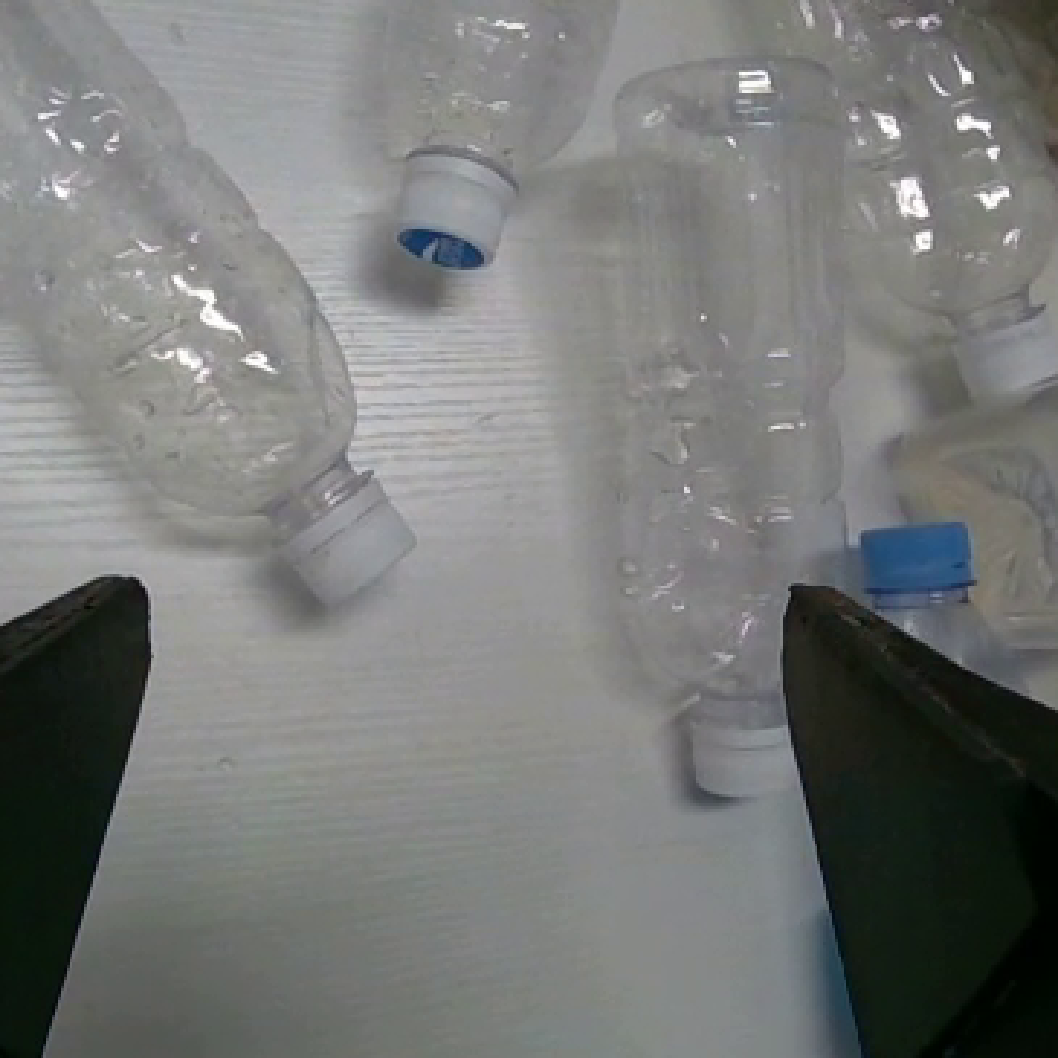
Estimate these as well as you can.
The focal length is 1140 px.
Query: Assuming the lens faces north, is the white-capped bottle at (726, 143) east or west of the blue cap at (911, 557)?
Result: west
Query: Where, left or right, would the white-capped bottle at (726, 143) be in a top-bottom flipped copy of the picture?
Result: right
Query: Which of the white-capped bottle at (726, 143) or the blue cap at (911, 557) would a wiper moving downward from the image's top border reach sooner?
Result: the white-capped bottle
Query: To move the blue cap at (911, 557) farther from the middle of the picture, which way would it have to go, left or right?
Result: right
